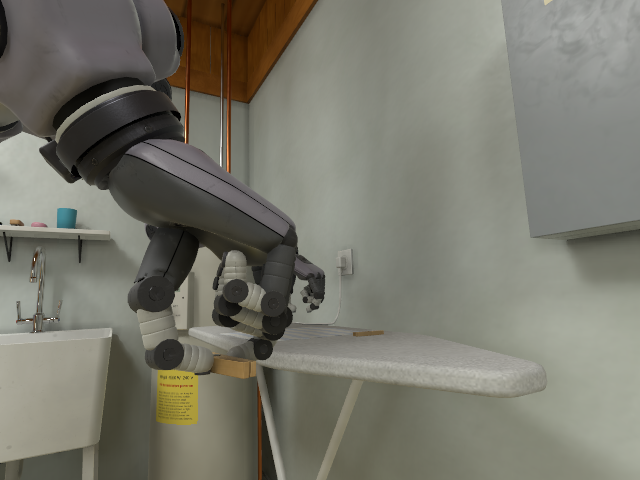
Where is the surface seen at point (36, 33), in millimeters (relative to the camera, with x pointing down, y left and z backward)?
(-90, 123, -161)

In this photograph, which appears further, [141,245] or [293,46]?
[141,245]

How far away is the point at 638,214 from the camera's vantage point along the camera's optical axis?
1.550ft

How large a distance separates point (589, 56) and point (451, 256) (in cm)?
44.9

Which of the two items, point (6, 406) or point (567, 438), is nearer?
point (567, 438)

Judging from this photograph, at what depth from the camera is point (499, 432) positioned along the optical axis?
2.388ft

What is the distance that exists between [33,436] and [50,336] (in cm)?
53.5

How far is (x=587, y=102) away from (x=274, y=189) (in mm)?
1460

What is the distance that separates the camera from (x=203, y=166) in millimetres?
190

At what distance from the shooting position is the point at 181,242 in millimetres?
221

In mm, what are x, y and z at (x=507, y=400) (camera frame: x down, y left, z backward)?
(311, -363, -716)

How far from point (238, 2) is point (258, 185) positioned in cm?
103.4

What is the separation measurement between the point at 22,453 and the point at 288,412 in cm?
90.2

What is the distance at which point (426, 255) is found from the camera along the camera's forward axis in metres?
0.922

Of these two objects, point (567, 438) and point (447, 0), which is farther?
point (447, 0)

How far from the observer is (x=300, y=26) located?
5.437ft

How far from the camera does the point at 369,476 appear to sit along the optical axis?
3.546ft

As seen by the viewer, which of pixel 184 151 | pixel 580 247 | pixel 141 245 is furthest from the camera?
pixel 141 245

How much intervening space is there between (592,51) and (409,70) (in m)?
0.538

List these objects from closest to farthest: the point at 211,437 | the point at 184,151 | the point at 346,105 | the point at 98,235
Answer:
the point at 184,151, the point at 346,105, the point at 211,437, the point at 98,235

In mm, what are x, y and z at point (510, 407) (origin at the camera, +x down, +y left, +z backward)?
(322, -366, -710)

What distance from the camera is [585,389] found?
0.600 metres

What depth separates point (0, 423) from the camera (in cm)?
108.5
